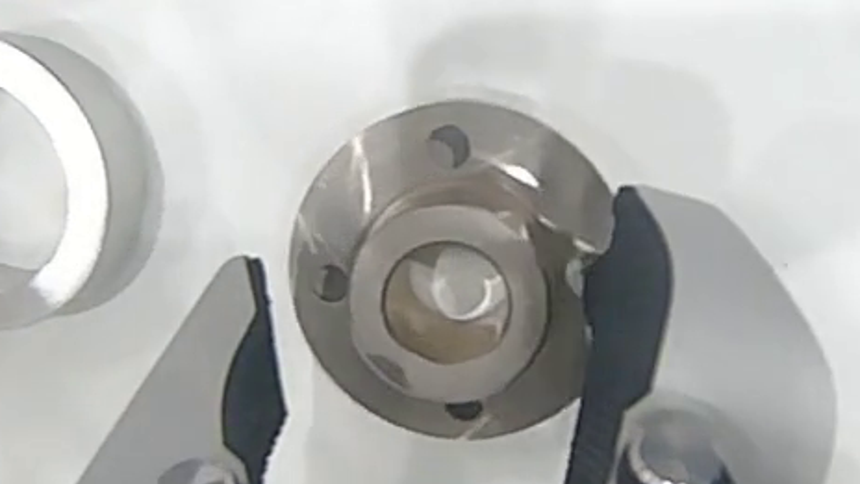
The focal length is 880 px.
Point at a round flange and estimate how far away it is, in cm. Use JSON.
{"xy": [447, 236], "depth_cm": 12.2}
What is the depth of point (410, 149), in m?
0.129
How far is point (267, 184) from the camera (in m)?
0.151
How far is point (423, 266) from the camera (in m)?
0.126
